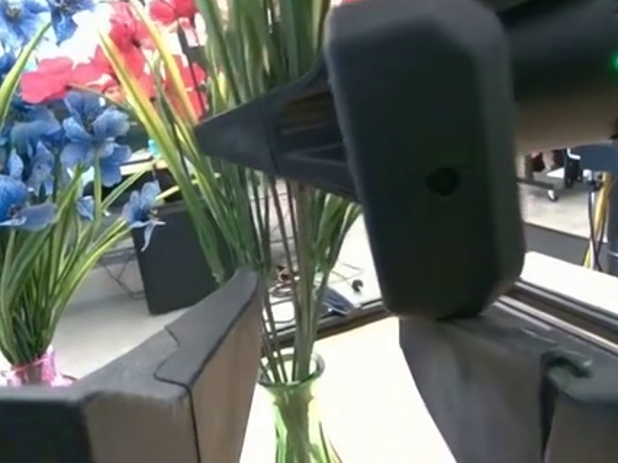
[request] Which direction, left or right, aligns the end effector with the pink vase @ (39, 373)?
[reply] left
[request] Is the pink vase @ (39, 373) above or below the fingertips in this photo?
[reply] below
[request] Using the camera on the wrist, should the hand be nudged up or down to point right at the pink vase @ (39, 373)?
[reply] down
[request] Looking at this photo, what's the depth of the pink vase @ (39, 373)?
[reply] 28.1 cm
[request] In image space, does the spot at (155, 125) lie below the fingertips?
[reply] no
